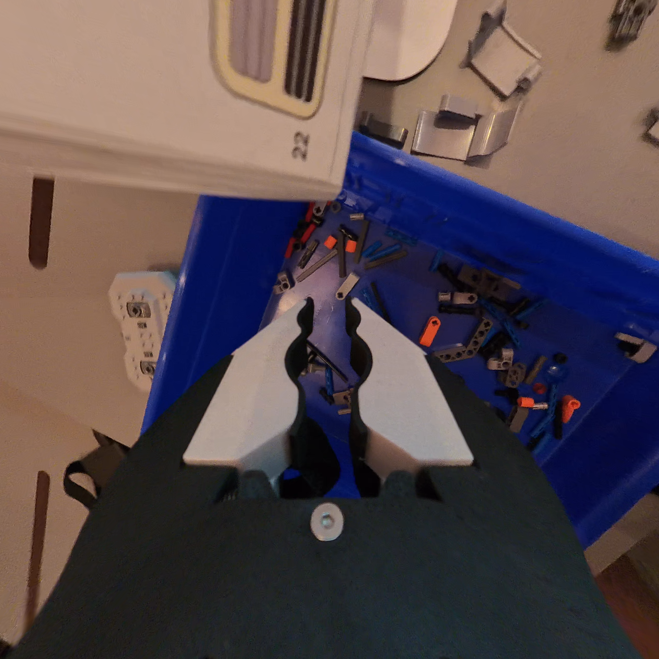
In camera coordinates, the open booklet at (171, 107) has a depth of 1.9 inches.
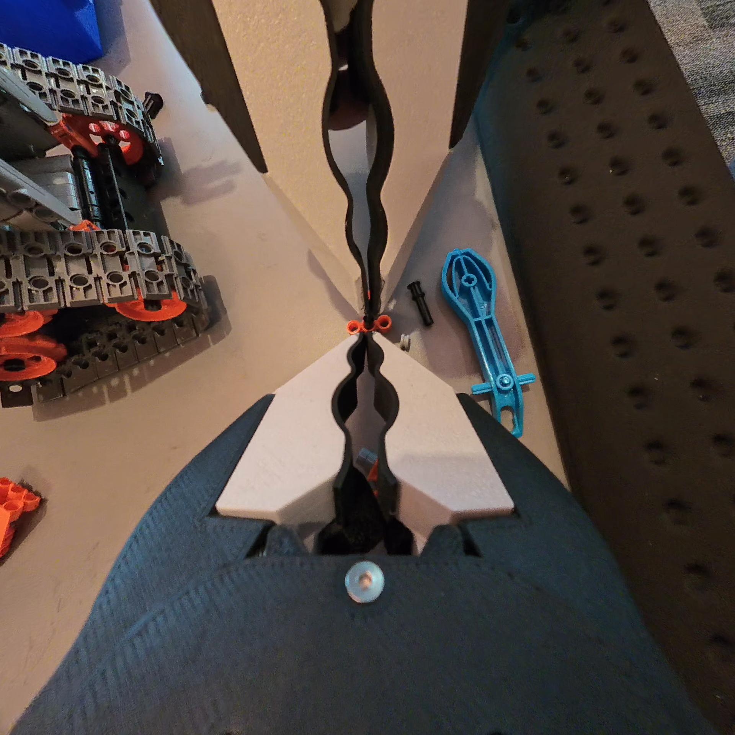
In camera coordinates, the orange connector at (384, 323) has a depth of 6.3 inches.
